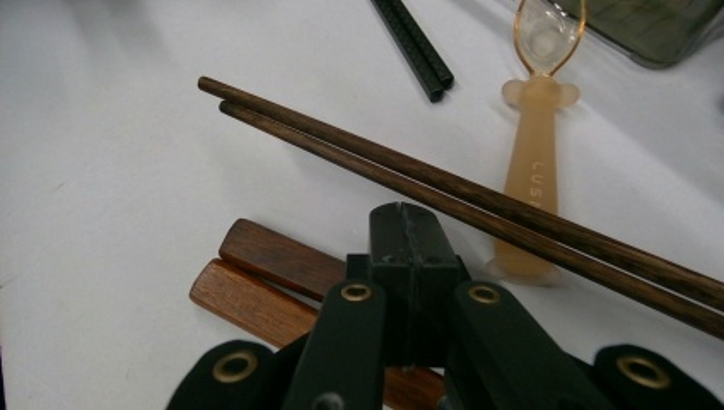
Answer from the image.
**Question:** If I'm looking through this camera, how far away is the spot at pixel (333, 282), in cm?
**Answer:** 11.6 centimeters

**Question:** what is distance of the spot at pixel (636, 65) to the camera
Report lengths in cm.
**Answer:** 15.0 centimeters

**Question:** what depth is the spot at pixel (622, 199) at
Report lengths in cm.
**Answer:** 12.5 centimeters

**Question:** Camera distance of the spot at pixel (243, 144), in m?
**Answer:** 0.162 meters

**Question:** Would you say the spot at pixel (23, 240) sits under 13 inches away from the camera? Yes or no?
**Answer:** yes

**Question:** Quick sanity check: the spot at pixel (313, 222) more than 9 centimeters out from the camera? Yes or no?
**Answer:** yes

